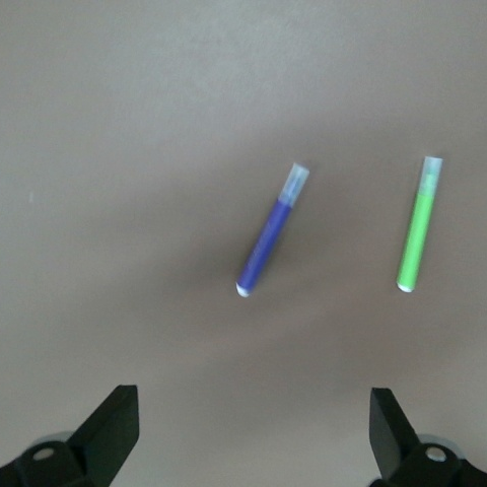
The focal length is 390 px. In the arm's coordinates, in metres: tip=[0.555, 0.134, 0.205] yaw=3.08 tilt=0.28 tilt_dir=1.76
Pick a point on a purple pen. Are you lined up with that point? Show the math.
Purple pen: at (273, 231)
Where the gripper would land: (251, 234)
Offset right in the picture: about 0.020 m
Offset up in the picture: about 0.003 m
Picture right, in the arm's axes = (cos(yaw), sin(yaw)) = (cos(3.08), sin(3.08)) = (-0.998, 0.062)
Picture up, in the arm's axes = (-sin(yaw), cos(yaw)) = (-0.062, -0.998)
Move = offset right * picture right + offset up * picture up = 0.020 * (-0.998, 0.062) + 0.003 * (-0.062, -0.998) = (-0.020, -0.002) m
Target = tip + move = (0.555, 0.134) + (-0.020, -0.002) = (0.535, 0.132) m
Distance to move = sqrt((-0.020)^2 + (-0.002)^2) = 0.02010 m
Lined up (within 0.02 m)? 0.02010 >= 0.02, so no
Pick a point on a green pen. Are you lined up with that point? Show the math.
Green pen: at (419, 223)
Where the gripper would land: (251, 234)
Offset right in the picture: about 0.155 m
Offset up in the picture: about 0.008 m
Picture right, in the arm's axes = (cos(yaw), sin(yaw)) = (cos(3.08), sin(3.08)) = (-0.998, 0.062)
Picture up, in the arm's axes = (-sin(yaw), cos(yaw)) = (-0.062, -0.998)
Move = offset right * picture right + offset up * picture up = 0.155 * (-0.998, 0.062) + 0.008 * (-0.062, -0.998) = (-0.155, 0.002) m
Target = tip + move = (0.555, 0.134) + (-0.155, 0.002) = (0.400, 0.136) m
Distance to move = sqrt((-0.155)^2 + 0.002^2) = 0.155 m
Lined up (within 0.02 m)? 0.155 >= 0.02, so no
